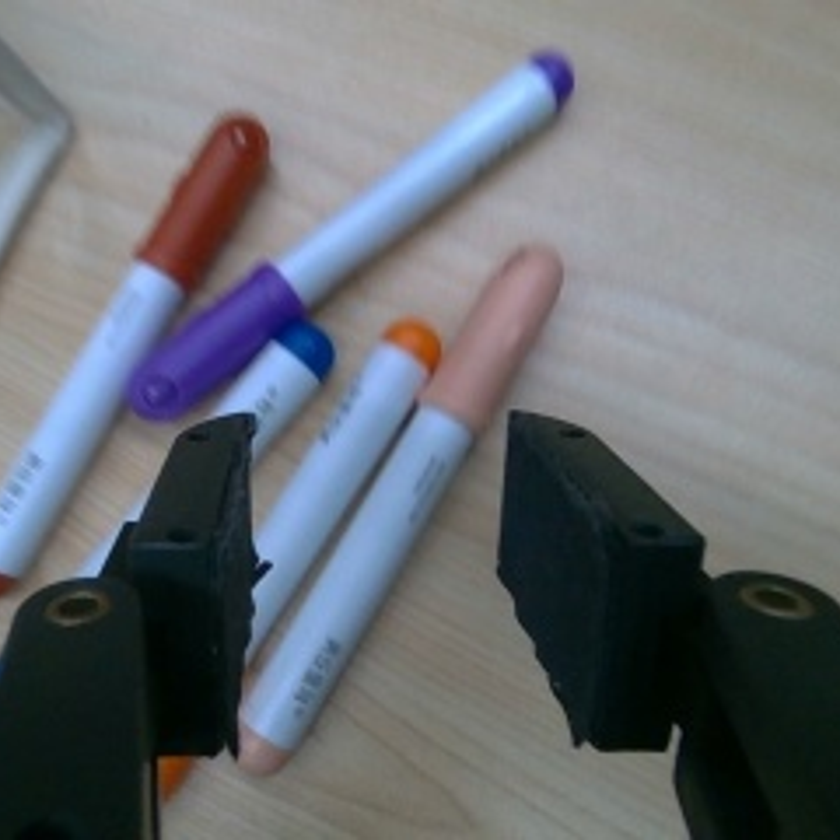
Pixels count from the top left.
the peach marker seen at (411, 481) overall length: 13.8 cm
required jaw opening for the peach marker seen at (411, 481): 1.3 cm
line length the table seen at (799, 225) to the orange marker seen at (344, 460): 12.7 cm
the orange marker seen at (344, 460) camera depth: 17.2 cm
